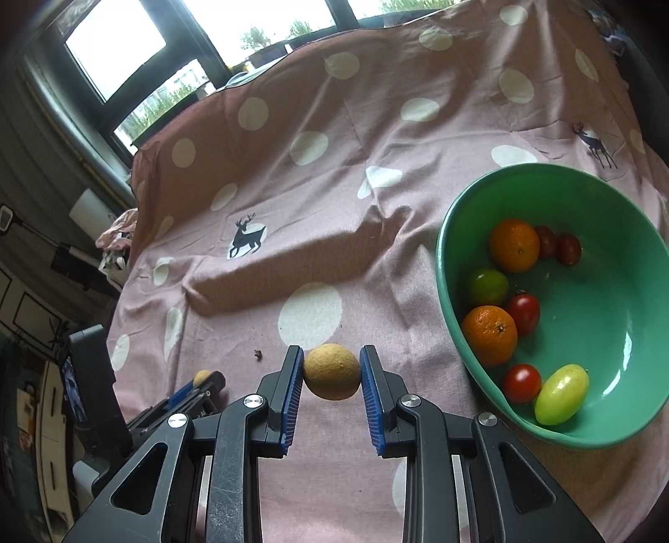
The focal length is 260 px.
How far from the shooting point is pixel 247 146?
0.44m

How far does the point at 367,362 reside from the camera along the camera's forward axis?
0.341ft

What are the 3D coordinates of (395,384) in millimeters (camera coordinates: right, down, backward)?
(23, 37, -90)

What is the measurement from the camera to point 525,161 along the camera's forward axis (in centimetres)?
23.7

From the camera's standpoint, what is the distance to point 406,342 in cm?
17.9

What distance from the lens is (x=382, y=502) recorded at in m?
0.13

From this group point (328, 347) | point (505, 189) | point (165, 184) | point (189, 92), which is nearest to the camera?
point (328, 347)

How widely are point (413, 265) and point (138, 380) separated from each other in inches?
15.54

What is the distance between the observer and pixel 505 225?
0.546ft

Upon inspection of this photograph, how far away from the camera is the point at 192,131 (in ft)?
1.40

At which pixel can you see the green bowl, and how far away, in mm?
(445,260), 137 mm

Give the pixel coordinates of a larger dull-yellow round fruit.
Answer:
(332, 372)

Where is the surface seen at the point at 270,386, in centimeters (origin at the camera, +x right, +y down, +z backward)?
(-2.3, 3.7, -8.8)

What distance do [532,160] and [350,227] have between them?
0.880 ft

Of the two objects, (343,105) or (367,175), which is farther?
(343,105)

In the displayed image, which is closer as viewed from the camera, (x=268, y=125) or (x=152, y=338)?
(x=152, y=338)

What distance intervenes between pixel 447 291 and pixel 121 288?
2.645 feet

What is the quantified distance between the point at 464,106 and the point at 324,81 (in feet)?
0.83

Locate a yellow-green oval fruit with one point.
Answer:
(561,393)

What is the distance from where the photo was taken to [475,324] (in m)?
0.14
